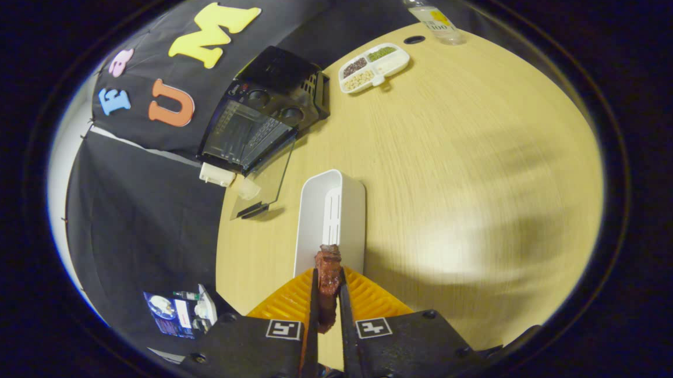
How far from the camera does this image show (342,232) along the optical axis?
0.604 feet

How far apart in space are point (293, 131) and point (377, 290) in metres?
0.363

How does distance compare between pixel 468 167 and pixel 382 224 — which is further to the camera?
pixel 382 224

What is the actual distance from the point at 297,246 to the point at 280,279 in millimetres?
133

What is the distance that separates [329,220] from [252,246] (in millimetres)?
268

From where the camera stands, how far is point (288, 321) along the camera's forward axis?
6.1cm

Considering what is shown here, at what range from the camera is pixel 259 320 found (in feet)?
0.195

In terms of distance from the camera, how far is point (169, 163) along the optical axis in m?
0.788

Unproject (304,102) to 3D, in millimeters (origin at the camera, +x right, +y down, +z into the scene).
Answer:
(-58, -192, 319)

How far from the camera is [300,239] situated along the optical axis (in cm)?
22.7

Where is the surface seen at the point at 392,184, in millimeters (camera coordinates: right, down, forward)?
(67, -6, 220)

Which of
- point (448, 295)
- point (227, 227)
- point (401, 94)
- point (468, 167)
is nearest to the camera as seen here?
point (448, 295)

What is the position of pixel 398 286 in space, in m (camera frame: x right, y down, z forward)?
(0.066, 0.115, 0.161)

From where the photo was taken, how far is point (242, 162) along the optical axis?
1.697 feet

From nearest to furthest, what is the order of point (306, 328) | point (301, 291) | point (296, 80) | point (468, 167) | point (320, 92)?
point (306, 328) < point (301, 291) < point (468, 167) < point (296, 80) < point (320, 92)

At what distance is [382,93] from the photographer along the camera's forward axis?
285mm

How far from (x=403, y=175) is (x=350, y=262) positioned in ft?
0.421

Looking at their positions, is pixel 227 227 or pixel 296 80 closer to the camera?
pixel 296 80

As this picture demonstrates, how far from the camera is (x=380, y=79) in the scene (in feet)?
0.896

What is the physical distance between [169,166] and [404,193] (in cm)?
124.8

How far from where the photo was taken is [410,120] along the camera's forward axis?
23.0 centimetres

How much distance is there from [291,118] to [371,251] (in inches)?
11.29

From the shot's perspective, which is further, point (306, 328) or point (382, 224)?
point (382, 224)
